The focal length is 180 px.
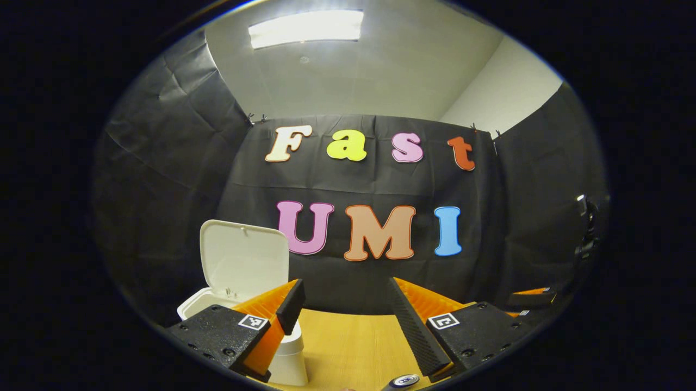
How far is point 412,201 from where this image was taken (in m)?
0.79

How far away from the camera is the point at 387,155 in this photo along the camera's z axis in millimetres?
911

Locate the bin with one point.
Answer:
(288, 353)

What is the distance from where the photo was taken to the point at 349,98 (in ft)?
6.07

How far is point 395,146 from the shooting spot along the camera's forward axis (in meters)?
0.92

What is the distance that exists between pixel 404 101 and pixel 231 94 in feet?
6.31

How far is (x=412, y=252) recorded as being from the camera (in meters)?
0.73

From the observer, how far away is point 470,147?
840mm

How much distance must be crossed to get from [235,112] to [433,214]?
133.5 cm

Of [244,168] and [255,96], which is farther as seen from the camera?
[255,96]

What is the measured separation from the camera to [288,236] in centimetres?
80.1

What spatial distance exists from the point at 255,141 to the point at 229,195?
45.3 cm

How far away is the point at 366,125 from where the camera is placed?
0.99 metres

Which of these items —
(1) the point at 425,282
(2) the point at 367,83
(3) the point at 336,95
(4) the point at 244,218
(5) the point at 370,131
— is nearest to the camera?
(1) the point at 425,282

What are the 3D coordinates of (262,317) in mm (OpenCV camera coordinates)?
(-49, 79, 67)

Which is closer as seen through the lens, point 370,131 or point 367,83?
point 370,131

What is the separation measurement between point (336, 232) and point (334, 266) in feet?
0.62

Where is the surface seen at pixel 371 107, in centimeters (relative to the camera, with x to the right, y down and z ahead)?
(31.2, -134.8, 198.6)
